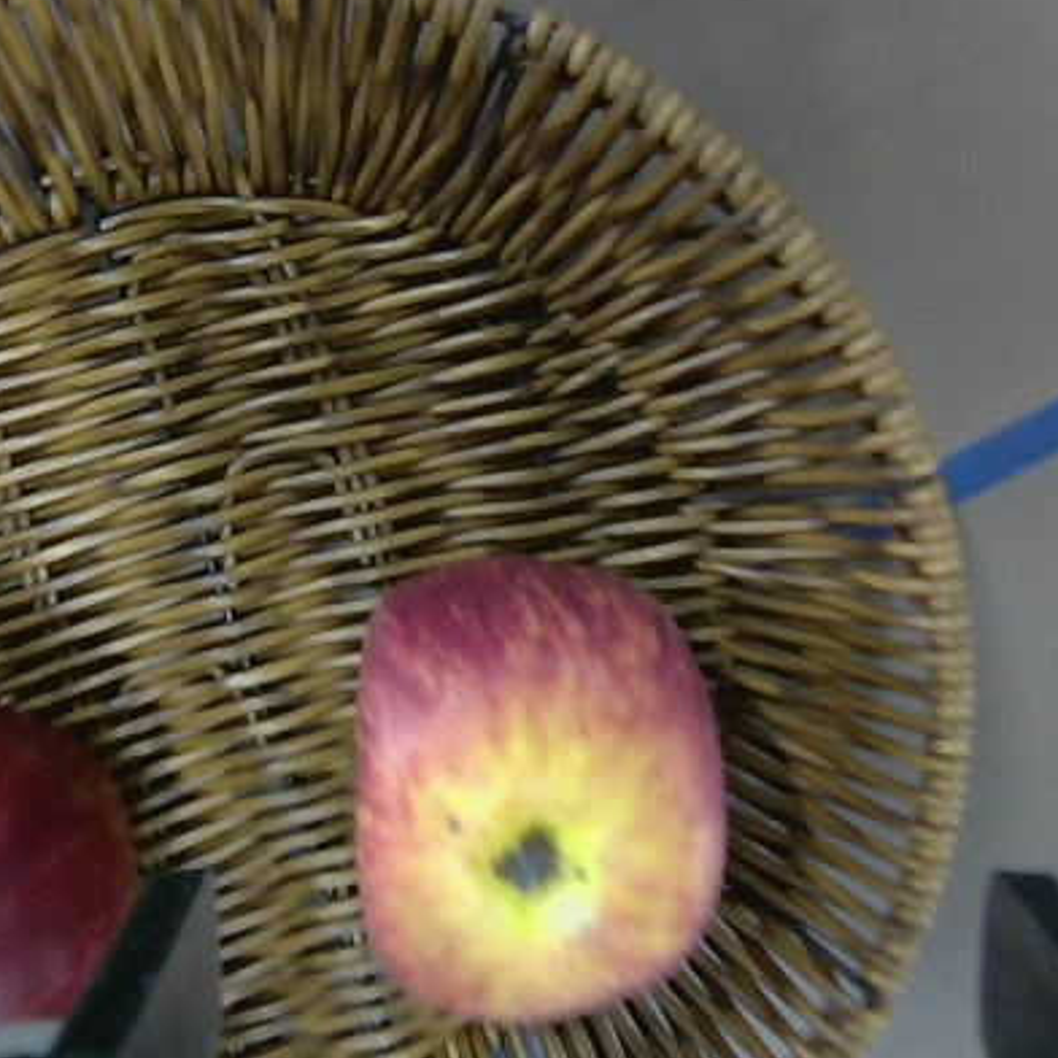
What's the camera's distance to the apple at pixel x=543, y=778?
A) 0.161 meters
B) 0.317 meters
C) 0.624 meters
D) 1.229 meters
A) 0.161 meters

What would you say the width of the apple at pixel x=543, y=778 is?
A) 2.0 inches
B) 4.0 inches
A) 2.0 inches

